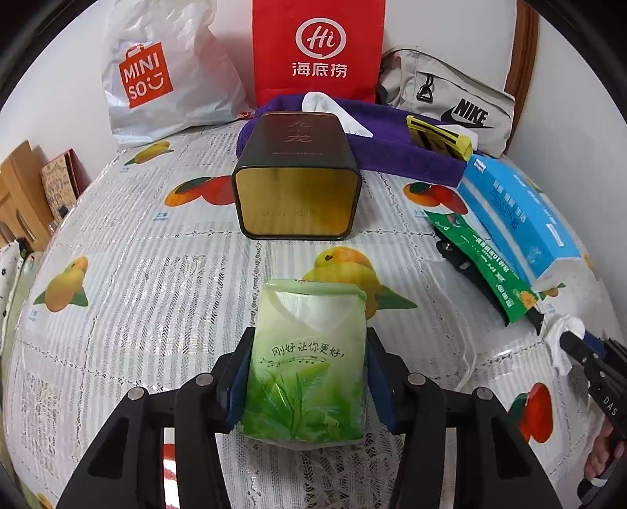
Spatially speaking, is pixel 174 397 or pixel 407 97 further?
pixel 407 97

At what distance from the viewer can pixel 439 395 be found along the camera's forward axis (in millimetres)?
64

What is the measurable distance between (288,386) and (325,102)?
0.348m

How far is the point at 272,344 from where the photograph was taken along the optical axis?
9.3 centimetres

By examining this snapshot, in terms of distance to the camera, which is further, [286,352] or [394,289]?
[394,289]

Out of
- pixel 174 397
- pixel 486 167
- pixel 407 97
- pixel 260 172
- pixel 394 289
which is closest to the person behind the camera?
pixel 174 397

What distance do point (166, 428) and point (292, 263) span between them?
0.133m

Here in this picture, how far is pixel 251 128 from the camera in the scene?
8.85 inches

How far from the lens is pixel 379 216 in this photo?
0.201 metres

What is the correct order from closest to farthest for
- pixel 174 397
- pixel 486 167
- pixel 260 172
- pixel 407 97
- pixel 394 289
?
pixel 174 397
pixel 260 172
pixel 394 289
pixel 486 167
pixel 407 97

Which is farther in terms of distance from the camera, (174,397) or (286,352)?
(286,352)

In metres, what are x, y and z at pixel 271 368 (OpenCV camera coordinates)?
(-0.015, 0.038, 0.088)

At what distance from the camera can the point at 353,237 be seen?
0.603 feet

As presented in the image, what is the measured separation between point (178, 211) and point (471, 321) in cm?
25.9

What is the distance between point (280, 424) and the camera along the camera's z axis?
7.8 centimetres

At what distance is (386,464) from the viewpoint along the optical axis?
8.9 cm

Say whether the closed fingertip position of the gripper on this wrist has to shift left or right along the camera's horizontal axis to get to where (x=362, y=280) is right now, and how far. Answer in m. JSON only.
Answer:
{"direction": "right", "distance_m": 0.036}

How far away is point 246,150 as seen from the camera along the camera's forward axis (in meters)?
0.143

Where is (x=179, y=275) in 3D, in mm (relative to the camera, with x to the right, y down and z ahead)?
(-92, 2, 153)

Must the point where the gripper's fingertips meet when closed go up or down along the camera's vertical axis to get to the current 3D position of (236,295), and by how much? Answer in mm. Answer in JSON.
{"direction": "up", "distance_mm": 20}

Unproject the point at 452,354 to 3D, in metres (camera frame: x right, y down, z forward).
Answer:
(0.090, 0.052, 0.127)

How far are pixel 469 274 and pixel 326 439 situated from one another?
163 millimetres

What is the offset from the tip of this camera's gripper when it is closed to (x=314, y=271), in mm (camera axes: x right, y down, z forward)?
(3, -35, 31)

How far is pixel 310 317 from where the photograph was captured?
0.322 ft

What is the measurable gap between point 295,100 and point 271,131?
25.5cm

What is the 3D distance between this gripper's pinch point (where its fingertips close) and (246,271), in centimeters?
6.2

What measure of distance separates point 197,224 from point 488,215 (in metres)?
0.286
